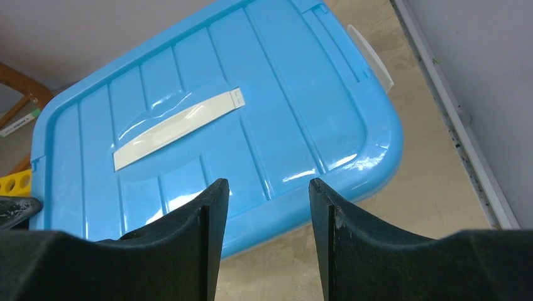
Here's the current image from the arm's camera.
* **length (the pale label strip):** 0.13 metres
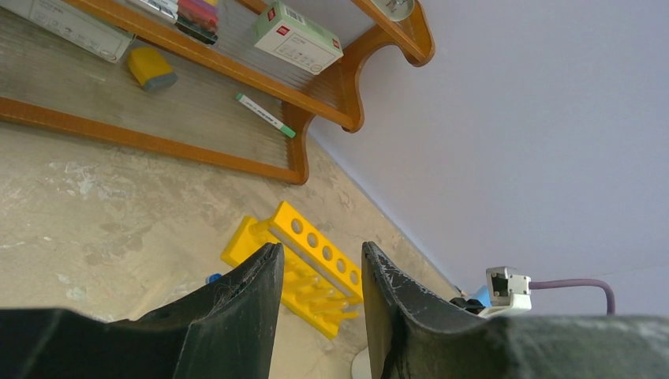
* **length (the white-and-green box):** 0.11 metres
